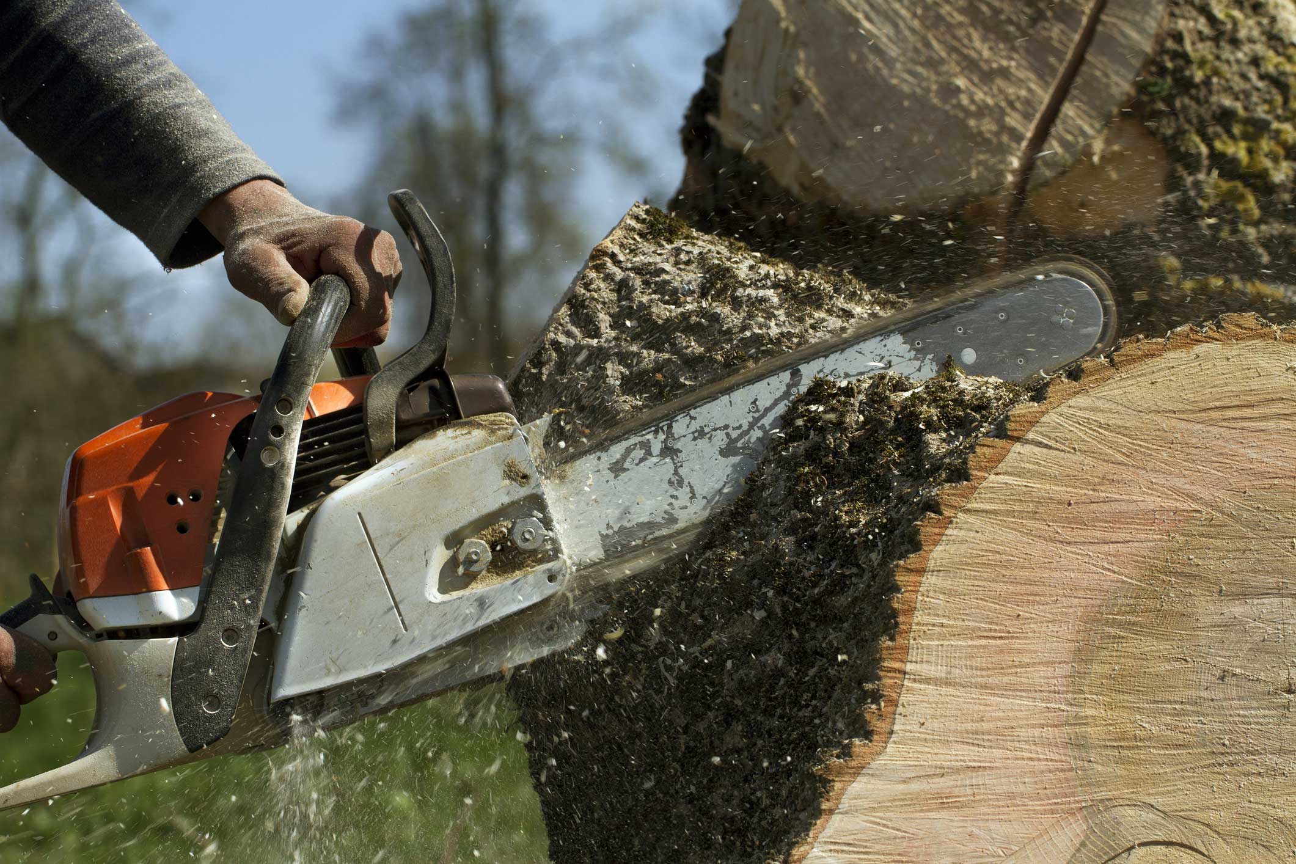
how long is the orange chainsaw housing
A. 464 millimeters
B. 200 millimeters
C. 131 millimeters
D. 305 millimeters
B
